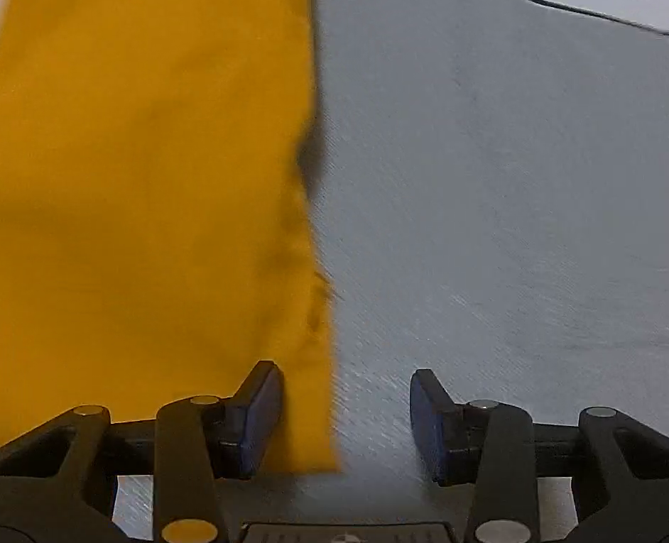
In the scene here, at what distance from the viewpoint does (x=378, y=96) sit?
0.220 meters

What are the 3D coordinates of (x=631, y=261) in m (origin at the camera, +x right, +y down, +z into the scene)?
(0.126, -0.003, 0.202)

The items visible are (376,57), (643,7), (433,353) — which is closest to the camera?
(433,353)

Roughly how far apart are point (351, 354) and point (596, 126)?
0.538 feet

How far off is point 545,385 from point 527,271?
44 mm

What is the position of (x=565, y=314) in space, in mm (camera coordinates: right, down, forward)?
(88, 17, 190)

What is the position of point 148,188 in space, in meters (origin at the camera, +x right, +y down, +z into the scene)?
(-0.061, -0.027, 0.166)

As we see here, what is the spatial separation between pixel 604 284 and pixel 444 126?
0.311ft

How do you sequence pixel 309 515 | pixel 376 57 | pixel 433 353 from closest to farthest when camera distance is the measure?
pixel 309 515, pixel 433 353, pixel 376 57

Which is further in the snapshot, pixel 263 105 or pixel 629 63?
pixel 629 63

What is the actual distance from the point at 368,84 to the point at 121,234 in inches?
4.94

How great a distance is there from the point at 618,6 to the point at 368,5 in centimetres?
17.1

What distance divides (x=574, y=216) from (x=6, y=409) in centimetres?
22.4

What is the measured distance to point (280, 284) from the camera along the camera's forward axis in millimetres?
172

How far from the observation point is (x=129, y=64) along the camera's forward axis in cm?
17.9

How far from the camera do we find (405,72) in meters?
0.228

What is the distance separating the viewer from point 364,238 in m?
0.194

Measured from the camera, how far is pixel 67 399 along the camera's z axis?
0.143m

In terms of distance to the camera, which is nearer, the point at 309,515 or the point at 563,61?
the point at 309,515

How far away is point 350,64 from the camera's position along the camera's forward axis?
22.6 cm

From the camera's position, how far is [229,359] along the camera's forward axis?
159 millimetres

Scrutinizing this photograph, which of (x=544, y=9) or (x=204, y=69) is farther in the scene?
(x=544, y=9)

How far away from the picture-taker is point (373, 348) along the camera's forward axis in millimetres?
178
